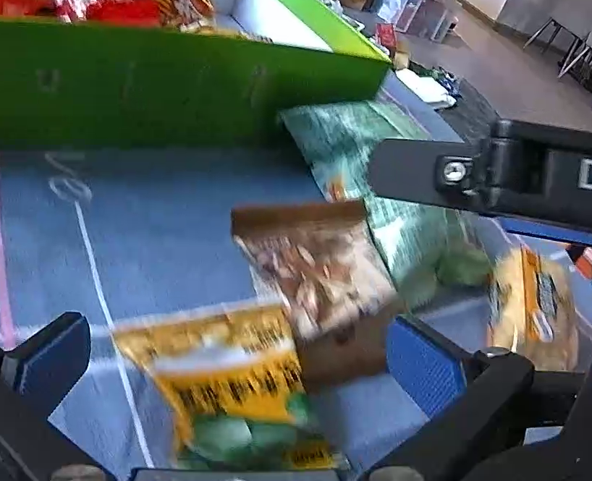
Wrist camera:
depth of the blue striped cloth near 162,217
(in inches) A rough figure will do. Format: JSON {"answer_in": 8}
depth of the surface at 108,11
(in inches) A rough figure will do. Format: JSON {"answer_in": 8}
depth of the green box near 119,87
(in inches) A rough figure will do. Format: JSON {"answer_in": 8}
